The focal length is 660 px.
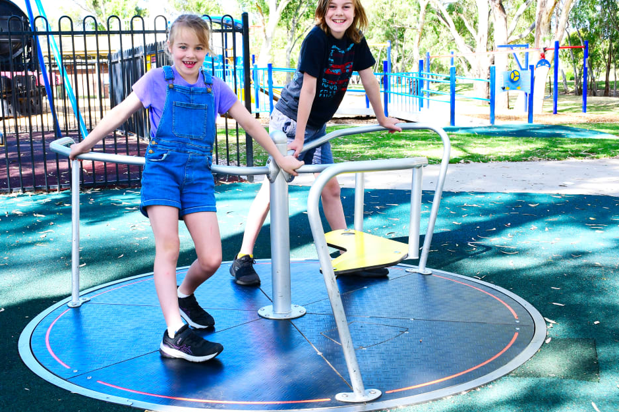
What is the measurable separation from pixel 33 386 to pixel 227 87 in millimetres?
1442

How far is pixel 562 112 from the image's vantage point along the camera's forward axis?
2060 centimetres

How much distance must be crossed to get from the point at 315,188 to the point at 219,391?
0.87 meters

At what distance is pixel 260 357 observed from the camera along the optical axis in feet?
9.19

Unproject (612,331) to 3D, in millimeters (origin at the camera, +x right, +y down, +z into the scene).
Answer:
(1388, 575, 3088)

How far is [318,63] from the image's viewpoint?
3.31m

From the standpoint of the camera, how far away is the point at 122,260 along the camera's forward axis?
4473mm

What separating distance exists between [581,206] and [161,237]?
4.44 m

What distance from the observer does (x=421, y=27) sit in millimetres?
36687

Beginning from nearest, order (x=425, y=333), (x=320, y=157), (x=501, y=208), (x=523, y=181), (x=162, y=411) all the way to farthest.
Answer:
(x=162, y=411) → (x=425, y=333) → (x=320, y=157) → (x=501, y=208) → (x=523, y=181)

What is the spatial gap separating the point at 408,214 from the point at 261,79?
646 inches

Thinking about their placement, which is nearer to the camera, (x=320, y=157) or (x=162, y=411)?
(x=162, y=411)

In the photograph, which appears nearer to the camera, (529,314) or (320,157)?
(529,314)

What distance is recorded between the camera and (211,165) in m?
2.88

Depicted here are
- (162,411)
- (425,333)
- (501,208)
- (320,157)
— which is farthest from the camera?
(501,208)

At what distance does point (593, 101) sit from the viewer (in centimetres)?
2843

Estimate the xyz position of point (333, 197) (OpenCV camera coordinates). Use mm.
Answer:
(145, -49, 3960)

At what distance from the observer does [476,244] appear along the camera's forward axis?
4.76 meters

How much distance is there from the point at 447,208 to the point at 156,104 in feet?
12.6

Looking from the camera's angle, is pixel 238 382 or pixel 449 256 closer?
pixel 238 382

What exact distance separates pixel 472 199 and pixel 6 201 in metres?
4.69

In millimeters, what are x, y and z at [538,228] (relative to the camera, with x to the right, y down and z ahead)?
(1774, 171, 5203)

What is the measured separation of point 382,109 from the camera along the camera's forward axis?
3719mm
